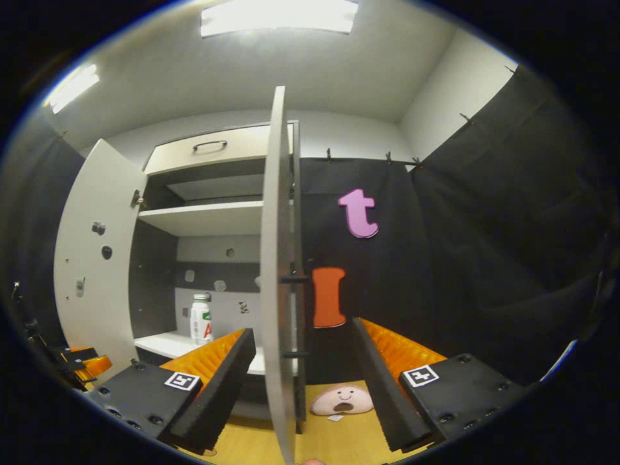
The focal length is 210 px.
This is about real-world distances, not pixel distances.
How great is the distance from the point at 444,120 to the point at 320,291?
1.891 meters

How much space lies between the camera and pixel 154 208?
582mm

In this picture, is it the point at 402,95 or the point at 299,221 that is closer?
the point at 299,221

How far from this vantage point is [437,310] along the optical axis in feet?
2.725

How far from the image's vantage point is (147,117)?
157.9 centimetres

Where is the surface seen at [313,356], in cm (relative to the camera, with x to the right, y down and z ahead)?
(2.6, 66.6, 81.8)

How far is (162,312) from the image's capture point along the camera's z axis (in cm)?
60.7

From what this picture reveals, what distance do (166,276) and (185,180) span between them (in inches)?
17.42

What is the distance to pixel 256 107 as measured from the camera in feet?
6.144

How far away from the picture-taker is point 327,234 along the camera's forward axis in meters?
1.000

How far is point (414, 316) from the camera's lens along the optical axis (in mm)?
840

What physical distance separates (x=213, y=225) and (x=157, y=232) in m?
0.250

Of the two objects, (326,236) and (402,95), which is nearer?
(326,236)

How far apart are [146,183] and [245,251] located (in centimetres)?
48.5

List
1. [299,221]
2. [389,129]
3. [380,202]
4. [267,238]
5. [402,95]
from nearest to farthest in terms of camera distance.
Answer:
[267,238] → [299,221] → [380,202] → [402,95] → [389,129]

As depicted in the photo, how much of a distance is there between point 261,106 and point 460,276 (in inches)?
96.75

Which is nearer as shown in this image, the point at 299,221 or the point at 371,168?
the point at 299,221

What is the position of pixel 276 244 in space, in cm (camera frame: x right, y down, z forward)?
(-3.4, 1.4, 20.5)

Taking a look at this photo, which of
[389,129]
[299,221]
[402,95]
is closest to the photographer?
[299,221]

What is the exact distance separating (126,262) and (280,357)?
581 mm

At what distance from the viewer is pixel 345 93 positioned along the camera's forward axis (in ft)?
5.520

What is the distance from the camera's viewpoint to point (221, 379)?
70mm

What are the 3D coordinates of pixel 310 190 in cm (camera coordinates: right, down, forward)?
(0.7, -25.6, 108.3)
